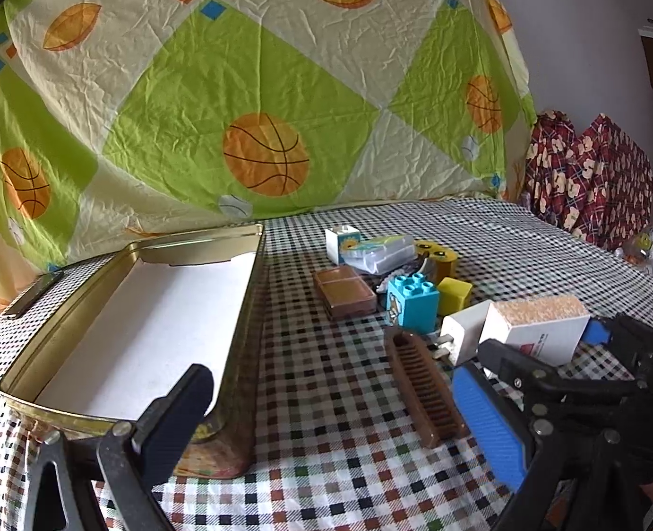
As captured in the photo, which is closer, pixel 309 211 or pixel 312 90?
pixel 312 90

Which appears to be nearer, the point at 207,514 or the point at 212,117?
the point at 207,514

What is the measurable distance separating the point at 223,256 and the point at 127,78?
0.385m

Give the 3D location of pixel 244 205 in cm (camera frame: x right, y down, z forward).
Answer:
(-15.5, -11.4, 52.3)

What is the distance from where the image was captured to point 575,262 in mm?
331

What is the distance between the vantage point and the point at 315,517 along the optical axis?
3.78 inches

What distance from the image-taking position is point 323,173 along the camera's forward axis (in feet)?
1.752

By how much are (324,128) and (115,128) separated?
1.278 ft

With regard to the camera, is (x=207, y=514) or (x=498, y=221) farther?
(x=498, y=221)

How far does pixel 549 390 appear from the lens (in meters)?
0.088

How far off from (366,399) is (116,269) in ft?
1.069

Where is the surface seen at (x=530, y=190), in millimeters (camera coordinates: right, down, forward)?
(623, -241, 705)

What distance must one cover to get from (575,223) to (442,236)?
0.644 m

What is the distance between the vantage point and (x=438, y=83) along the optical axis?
525 mm

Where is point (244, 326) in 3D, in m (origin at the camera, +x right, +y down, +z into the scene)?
(-0.050, 0.037, 0.168)

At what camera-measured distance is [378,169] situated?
0.567 meters

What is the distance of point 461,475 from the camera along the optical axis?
10.8 cm

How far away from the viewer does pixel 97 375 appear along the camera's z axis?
16.7 centimetres

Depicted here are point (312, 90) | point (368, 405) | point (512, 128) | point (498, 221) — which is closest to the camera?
point (368, 405)

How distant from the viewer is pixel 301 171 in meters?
0.518

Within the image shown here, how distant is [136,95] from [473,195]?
30.48 inches

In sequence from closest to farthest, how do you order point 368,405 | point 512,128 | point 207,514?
point 207,514, point 368,405, point 512,128

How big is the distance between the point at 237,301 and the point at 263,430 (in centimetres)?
14.8
